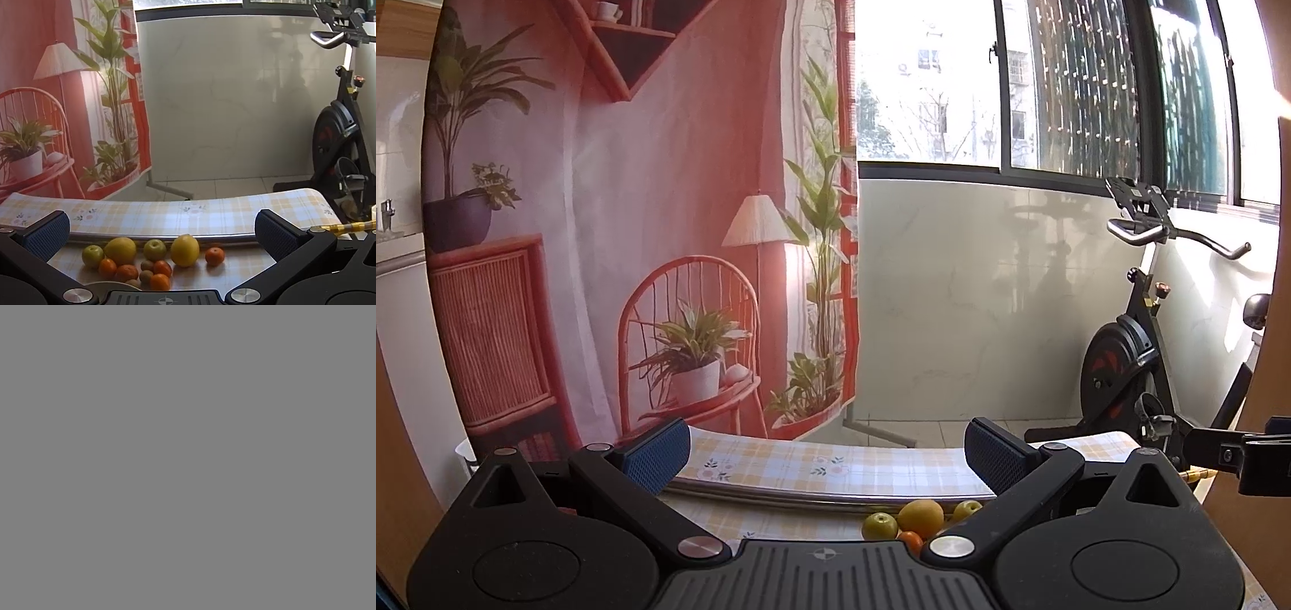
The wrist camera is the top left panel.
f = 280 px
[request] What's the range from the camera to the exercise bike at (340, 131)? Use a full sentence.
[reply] Seen from the camera, the exercise bike at (340, 131) lies at a depth of 1192 millimetres.
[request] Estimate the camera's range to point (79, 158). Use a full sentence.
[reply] The camera sees point (79, 158) at a depth of 1154 millimetres.
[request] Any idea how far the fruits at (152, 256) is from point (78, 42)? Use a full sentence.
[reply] Between the fruits at (152, 256) and point (78, 42), the distance is 903 millimetres.
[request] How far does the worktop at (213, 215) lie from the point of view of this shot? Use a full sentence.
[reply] Looking through the camera, the worktop at (213, 215) is about 684 millimetres away.
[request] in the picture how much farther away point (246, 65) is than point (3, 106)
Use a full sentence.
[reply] Relative to the camera, point (246, 65) is deeper than point (3, 106) by 710 millimetres.
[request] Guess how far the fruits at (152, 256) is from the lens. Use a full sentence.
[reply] In camera coordinates, the fruits at (152, 256) has a depth of 522 millimetres.
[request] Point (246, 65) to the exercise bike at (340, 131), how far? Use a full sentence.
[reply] The direct distance between point (246, 65) and the exercise bike at (340, 131) works out to 633 millimetres.
